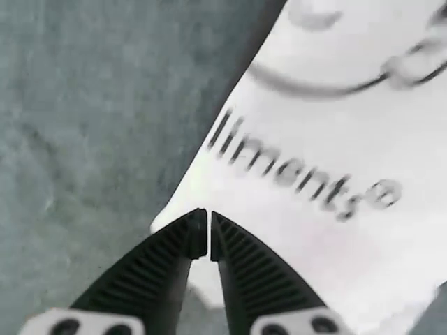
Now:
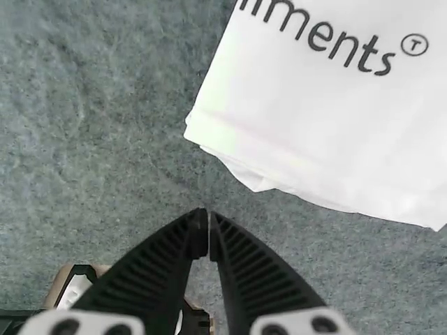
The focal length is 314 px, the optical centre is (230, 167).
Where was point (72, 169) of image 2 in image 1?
[40, 245]
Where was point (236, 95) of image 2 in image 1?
hidden
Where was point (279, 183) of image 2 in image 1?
hidden
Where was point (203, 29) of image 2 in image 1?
[180, 130]
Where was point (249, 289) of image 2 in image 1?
on the gripper
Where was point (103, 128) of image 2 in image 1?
[73, 210]
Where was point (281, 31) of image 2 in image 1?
[249, 168]
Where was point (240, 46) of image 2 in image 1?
[208, 178]
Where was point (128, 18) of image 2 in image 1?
[104, 114]
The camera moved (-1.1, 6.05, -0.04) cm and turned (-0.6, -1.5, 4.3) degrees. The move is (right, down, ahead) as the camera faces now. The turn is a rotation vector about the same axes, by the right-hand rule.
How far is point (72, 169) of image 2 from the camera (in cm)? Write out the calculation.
Same point in image 1: (40, 245)
Lens distortion: small
With the camera's turn undone = (40, 245) rotated by (0.6, 1.5, -4.3) degrees = (58, 254)
Parallax in y = 254 − 169 = 85 px
Pixels from centre = 254 − 167 = 87 px
Depth = (focal length × move down − pixels from centre × move ahead) ÷ parallax = (314 × 6.05 − 87 × (-0.04)) ÷ 85 = (1899.7 − (-3.48)) ÷ 85 = 1903.18 ÷ 85 = 22.4 cm
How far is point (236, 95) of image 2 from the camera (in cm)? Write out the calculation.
Same point in image 1: hidden, so can't triangulate
Estimated depth ≈ 15.4 cm
